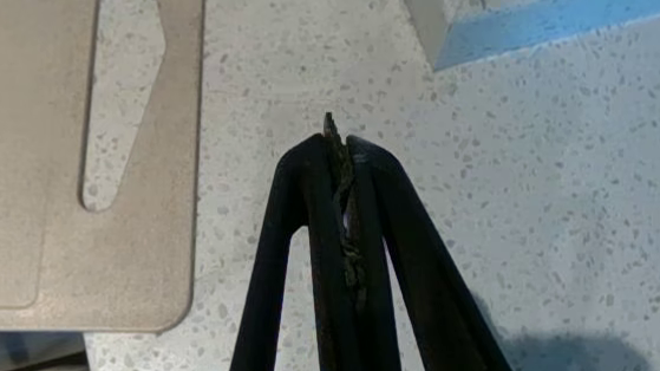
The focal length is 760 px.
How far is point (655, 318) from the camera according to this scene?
0.31 metres

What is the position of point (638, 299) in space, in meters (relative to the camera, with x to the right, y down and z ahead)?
(0.122, 0.046, 0.314)

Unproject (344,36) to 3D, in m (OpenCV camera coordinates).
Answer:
(0.006, -0.068, 0.350)

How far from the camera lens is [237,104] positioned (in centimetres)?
33.6

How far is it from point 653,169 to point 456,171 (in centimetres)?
8.4

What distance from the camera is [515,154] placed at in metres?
0.33

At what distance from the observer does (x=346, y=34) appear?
0.35 metres

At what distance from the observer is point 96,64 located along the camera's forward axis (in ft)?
1.11

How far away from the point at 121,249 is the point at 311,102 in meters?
0.10

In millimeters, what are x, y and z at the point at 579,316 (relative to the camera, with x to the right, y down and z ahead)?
(98, 52, 310)

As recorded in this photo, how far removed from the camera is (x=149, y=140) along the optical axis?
326mm

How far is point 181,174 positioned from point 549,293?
15.9 centimetres

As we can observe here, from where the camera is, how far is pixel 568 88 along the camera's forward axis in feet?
1.14

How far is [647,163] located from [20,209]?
26.7 centimetres

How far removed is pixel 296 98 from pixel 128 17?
0.09 meters

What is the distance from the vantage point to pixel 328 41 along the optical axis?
0.35 metres

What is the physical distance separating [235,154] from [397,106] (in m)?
0.07

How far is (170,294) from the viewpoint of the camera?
30.1cm
